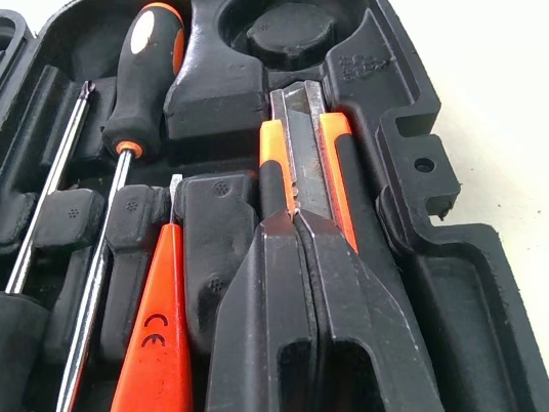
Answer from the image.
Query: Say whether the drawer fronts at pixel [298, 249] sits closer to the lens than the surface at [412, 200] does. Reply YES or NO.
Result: No drawer fronts in view, so I can't say.
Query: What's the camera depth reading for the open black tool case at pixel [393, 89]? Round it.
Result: Approximately 13 cm
